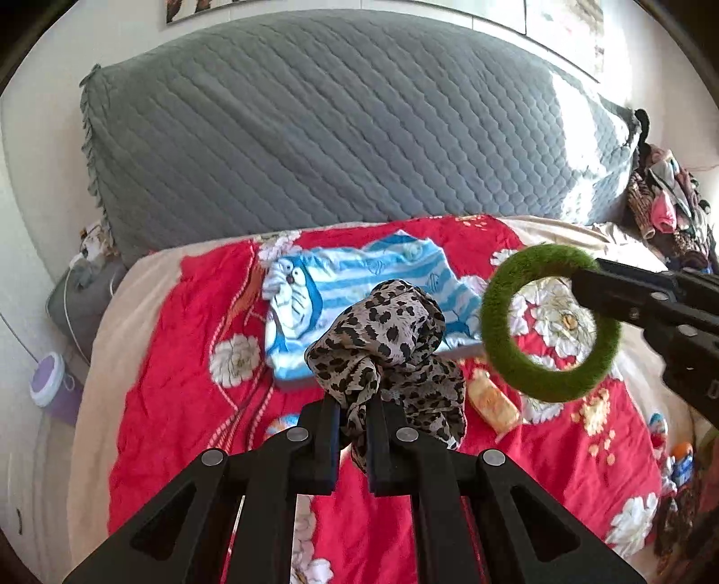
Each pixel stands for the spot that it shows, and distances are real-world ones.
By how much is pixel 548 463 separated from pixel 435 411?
30.5 cm

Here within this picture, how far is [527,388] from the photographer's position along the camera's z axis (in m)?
0.107

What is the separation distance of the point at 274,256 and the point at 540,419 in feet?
1.826

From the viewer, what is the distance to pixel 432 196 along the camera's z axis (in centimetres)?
68.4

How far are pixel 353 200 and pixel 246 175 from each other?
0.269 meters

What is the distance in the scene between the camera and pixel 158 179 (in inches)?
19.76

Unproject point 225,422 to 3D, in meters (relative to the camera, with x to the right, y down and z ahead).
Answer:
(-0.169, 0.149, 0.313)

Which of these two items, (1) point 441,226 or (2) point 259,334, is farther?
(1) point 441,226

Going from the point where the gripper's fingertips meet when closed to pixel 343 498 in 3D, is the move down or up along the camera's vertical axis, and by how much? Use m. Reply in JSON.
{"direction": "down", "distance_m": 0.181}

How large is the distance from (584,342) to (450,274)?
0.280 metres

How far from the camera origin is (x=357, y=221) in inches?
27.22

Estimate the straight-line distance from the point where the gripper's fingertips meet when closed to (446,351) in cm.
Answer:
25.7

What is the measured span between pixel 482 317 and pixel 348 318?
2.50 inches

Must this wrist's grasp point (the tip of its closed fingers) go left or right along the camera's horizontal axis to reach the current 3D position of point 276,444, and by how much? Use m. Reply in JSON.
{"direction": "left", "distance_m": 0.022}

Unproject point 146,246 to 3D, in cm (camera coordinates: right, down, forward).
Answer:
(-57.2, -16.9, 59.2)

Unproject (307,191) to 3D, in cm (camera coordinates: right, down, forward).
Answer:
(-11.5, -28.1, 62.3)

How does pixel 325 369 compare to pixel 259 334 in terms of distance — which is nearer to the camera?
pixel 325 369

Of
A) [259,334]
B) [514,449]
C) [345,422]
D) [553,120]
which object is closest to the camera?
[345,422]

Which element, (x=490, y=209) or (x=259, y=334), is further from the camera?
(x=490, y=209)

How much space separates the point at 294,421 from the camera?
0.992 feet

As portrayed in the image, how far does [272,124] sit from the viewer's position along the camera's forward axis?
507 millimetres

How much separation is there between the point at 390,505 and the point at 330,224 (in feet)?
2.039

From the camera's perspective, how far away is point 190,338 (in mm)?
391

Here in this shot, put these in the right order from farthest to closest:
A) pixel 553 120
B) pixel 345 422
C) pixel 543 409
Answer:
pixel 553 120 > pixel 543 409 > pixel 345 422

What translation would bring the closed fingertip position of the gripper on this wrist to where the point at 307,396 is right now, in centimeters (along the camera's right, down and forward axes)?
(-6.4, 8.4, 22.4)

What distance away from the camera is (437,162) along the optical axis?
0.630m

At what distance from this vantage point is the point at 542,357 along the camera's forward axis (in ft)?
1.172
